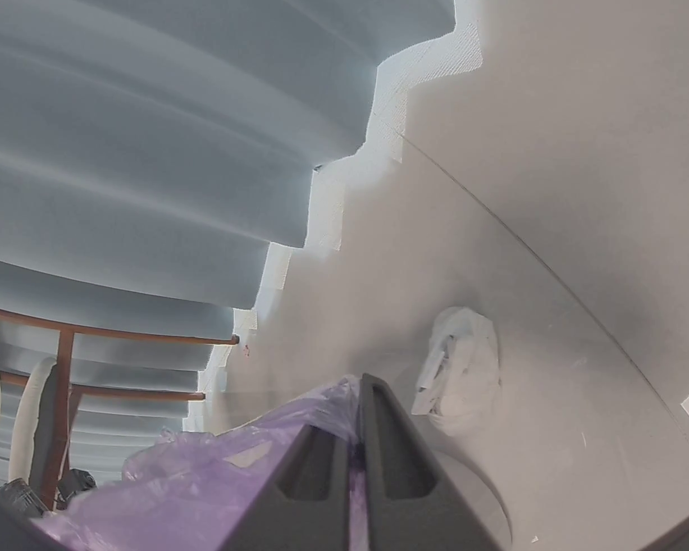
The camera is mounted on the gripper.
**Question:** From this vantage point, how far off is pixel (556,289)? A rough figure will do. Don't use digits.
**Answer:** one hundred ninety-eight millimetres

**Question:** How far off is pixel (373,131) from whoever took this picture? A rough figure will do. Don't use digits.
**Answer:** three hundred eighty-six millimetres

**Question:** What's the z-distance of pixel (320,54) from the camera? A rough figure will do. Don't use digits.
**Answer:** two hundred eighty-seven millimetres

